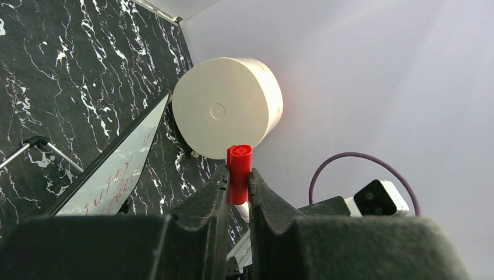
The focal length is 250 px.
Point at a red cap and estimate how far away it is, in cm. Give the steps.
Position in the image: (239, 153)
Edge pixels: (239, 145), (239, 204)
Apparent size = 204 − 145 = 59 px
Real size ≈ 3.2 cm
Depth = focal length × real size / apparent size = 250 × 3.2 / 59 = 13.6 cm
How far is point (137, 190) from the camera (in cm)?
46.5
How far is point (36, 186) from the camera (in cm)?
32.0
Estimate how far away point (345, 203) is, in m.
0.269
